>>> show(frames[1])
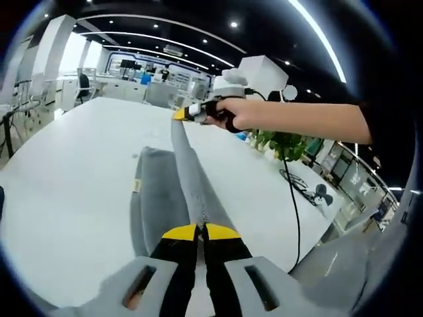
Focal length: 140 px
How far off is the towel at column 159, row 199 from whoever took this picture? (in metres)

0.27m.

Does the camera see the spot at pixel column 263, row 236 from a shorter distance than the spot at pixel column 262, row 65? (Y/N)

Y.

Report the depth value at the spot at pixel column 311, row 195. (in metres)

0.60m.

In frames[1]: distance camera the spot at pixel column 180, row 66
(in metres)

5.12m.

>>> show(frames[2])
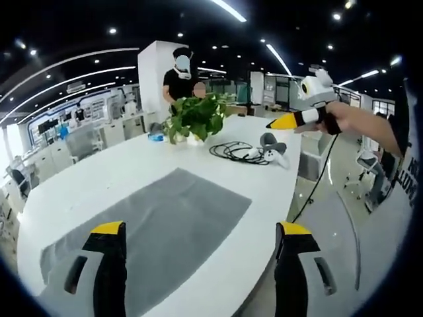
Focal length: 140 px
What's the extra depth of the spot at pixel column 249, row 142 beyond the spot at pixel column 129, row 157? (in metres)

0.11m.

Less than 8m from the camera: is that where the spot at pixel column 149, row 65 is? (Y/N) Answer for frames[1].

Y.

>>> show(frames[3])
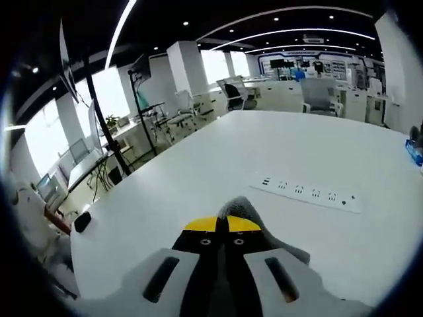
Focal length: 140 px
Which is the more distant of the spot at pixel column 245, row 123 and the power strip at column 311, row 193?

The spot at pixel column 245, row 123.

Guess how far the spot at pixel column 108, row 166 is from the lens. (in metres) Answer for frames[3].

1.85m.

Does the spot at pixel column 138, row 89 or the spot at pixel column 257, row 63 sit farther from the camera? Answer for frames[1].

The spot at pixel column 257, row 63.

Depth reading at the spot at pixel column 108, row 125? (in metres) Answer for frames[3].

2.17m.

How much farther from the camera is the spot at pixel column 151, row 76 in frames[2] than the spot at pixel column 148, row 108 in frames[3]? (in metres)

1.32m.

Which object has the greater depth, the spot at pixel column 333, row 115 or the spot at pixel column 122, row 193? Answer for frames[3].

The spot at pixel column 333, row 115.

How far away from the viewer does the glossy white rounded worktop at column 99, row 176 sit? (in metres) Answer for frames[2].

0.55m.

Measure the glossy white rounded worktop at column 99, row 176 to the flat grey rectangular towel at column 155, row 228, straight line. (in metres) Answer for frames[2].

0.48m.

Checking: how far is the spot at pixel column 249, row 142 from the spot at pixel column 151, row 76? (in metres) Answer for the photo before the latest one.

3.23m.

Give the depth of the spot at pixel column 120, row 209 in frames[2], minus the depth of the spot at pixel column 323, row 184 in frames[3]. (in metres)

0.12m.

